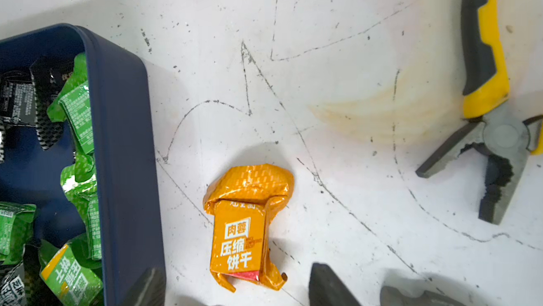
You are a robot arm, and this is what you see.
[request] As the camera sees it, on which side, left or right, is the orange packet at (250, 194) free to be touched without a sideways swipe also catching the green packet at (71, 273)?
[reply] right
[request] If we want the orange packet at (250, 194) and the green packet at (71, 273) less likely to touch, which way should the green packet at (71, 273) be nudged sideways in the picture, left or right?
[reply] left
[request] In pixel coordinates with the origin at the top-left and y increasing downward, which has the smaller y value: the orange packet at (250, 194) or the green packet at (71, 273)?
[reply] the orange packet
